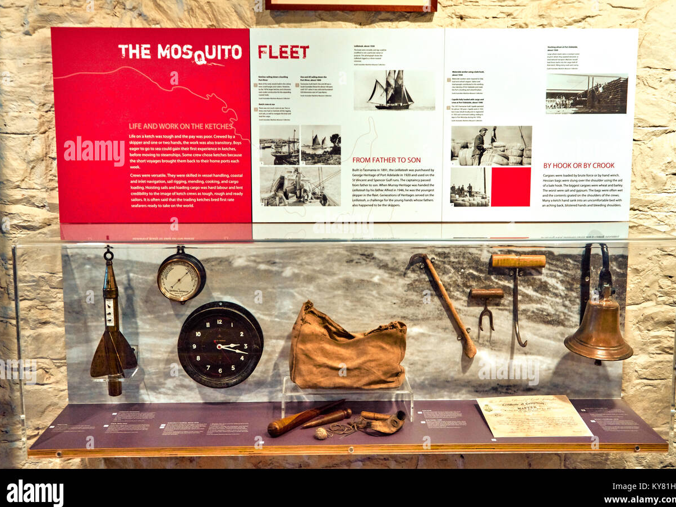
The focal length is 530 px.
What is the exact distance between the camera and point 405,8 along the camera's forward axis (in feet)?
7.51

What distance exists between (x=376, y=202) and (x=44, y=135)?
1.49 m

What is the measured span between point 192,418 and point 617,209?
6.85 ft

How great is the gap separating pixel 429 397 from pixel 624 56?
5.70 feet

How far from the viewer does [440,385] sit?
2.32m

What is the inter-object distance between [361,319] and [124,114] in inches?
54.0

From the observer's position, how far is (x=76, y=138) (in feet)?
7.65

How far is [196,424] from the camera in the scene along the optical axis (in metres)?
2.19

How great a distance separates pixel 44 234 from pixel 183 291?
64 centimetres

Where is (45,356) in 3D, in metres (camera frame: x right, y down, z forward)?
(-1.18, 0.42, 2.15)

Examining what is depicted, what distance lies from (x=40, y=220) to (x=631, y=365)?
104 inches

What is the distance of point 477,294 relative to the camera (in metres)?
2.29

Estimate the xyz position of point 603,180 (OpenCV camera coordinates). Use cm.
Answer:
(120, -33, 238)

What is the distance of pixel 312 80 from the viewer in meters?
2.33

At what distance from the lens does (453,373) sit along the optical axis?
2.31m

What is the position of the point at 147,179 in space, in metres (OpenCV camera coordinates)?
(-0.85, -0.33, 2.37)

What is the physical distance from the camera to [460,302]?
7.55ft

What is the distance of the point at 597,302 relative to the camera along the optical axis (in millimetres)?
2213
